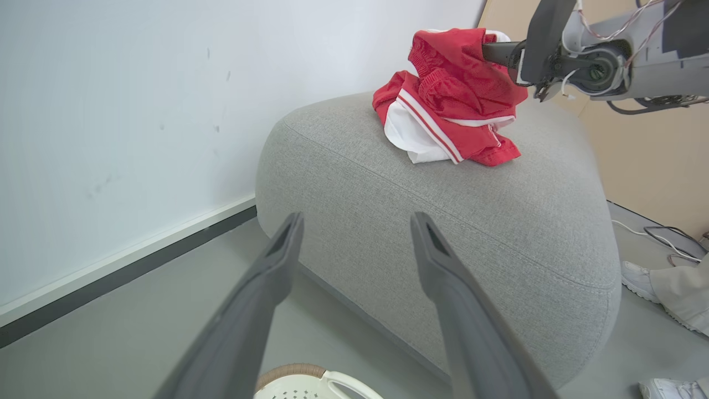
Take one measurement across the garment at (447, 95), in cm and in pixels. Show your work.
True size ≈ 21.4 cm
Edge pixels: (375, 92), (525, 99)
Size in pixels = √((525 - 375)² + (99 - 92)²) = 150 px
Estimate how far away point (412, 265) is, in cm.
34.0
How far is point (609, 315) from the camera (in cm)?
28.2
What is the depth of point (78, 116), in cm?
32.0
